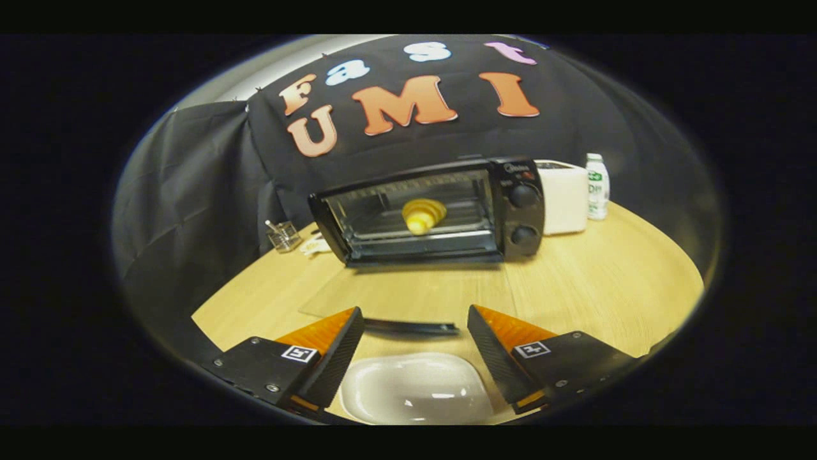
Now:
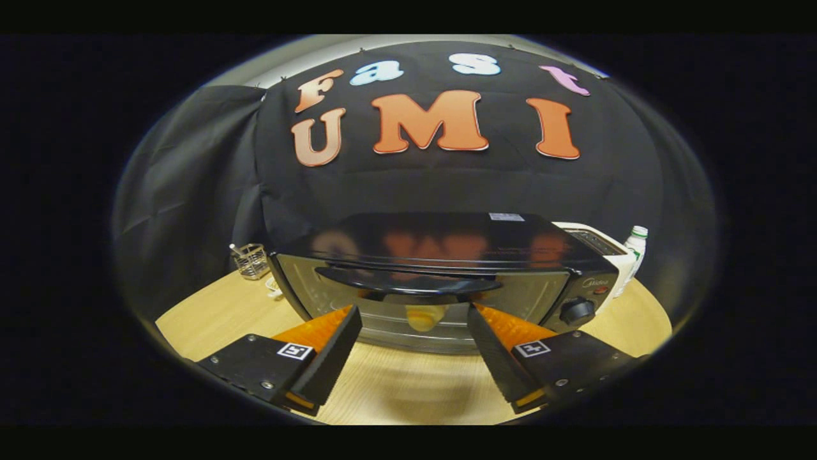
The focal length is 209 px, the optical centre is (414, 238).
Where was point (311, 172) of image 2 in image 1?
[316, 161]
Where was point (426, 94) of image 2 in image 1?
[395, 83]
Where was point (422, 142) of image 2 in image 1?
[403, 120]
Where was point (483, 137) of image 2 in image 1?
[451, 109]
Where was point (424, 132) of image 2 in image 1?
[402, 113]
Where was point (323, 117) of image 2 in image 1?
[313, 115]
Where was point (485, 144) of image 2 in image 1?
[454, 114]
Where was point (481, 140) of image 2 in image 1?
[450, 111]
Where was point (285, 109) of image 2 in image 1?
[274, 114]
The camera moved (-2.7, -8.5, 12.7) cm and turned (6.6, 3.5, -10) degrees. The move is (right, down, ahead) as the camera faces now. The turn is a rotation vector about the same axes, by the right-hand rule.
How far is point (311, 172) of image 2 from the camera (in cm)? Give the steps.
Same point in image 1: (316, 161)
Lens distortion: too large to triangulate
Depth ~ 75.5 cm
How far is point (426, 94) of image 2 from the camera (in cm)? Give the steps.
Same point in image 1: (395, 83)
Lens distortion: too large to triangulate
Depth ~ 53.5 cm
